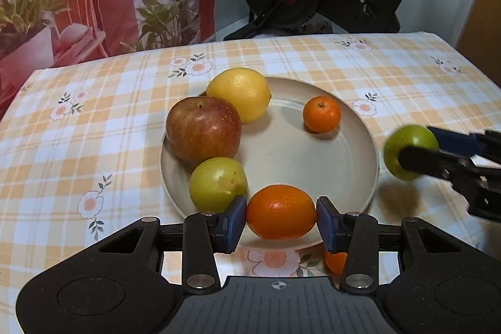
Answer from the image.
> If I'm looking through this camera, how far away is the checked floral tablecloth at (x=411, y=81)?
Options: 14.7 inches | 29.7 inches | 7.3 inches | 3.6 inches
14.7 inches
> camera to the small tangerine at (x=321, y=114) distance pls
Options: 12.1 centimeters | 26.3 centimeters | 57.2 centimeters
26.3 centimeters
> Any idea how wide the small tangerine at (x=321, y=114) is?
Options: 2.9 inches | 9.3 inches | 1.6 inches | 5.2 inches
1.6 inches
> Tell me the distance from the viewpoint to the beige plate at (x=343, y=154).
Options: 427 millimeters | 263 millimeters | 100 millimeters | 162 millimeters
263 millimeters
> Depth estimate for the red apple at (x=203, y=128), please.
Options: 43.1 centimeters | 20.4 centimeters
20.4 centimeters
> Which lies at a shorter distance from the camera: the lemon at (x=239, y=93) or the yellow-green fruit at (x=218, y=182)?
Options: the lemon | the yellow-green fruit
the yellow-green fruit
